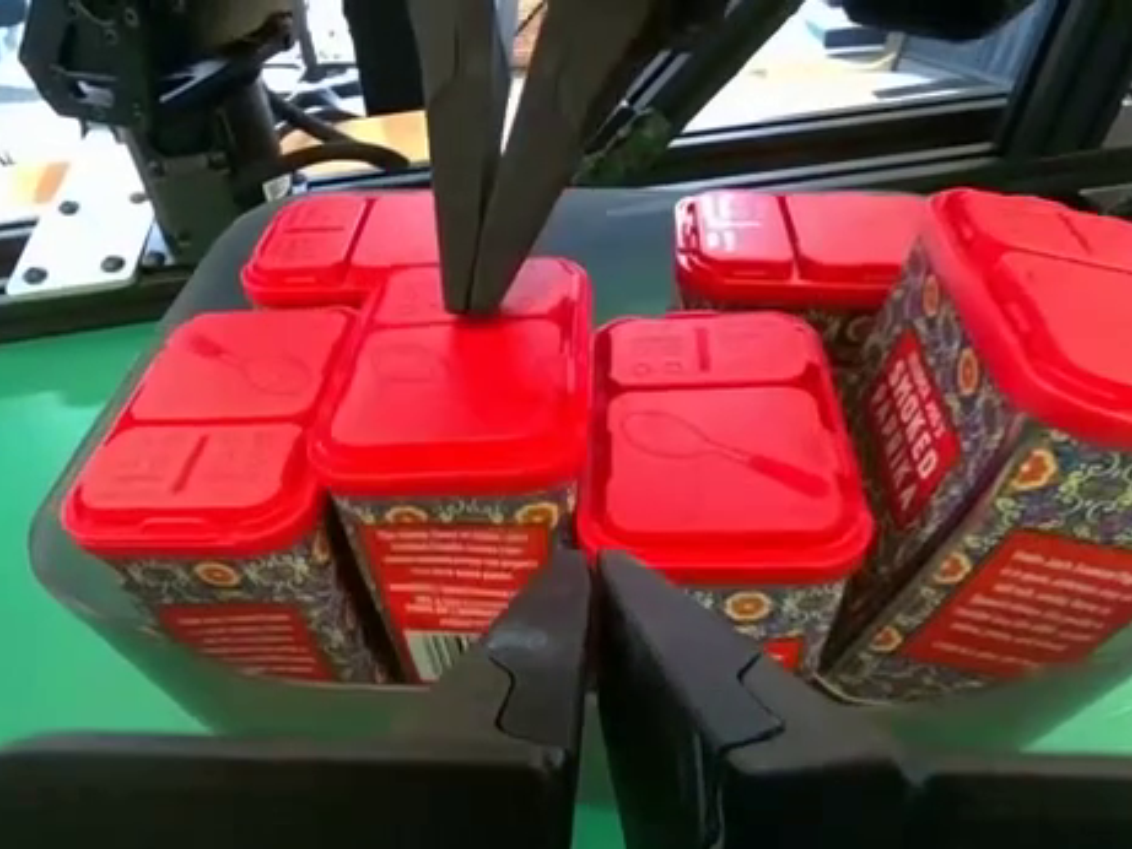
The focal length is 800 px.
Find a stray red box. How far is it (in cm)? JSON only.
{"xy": [1079, 401], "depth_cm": 10.5}
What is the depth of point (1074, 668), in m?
0.132
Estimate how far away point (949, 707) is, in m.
0.137
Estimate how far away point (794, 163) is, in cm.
36.8
